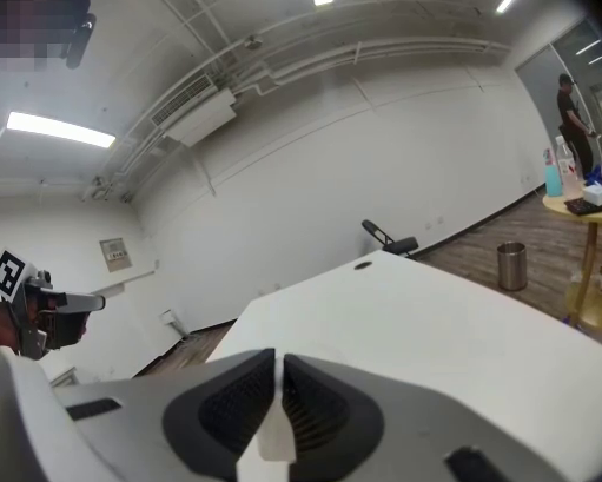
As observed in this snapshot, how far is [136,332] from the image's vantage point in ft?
6.30

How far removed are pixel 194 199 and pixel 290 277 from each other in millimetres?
2025

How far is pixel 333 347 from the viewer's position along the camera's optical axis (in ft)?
0.94

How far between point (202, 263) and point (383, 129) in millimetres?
3502

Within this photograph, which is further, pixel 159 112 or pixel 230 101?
pixel 230 101

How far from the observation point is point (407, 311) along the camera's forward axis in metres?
0.30

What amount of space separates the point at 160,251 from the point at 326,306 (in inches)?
140.70

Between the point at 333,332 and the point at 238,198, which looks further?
the point at 238,198

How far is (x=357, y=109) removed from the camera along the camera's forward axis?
2.32m

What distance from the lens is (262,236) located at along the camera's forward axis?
2590 mm

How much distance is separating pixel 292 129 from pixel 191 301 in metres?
3.36

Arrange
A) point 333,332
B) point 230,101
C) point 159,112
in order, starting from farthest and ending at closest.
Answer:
point 230,101 > point 159,112 > point 333,332

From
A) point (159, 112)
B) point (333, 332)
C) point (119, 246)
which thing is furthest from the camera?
point (119, 246)

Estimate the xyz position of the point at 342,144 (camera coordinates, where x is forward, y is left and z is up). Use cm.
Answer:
(239.0, -59.5, 135.6)

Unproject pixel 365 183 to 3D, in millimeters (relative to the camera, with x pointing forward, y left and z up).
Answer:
(2405, -896, 799)

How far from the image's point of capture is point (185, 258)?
273.2 centimetres

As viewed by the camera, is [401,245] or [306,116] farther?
[306,116]

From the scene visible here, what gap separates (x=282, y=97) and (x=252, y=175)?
1.33 metres

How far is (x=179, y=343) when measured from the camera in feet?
8.35

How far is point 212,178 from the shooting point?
258.6cm

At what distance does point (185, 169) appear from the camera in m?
2.60

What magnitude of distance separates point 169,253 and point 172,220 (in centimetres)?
62.6

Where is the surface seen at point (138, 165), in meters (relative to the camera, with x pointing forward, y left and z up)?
(2.353, 2.848, 1.470)
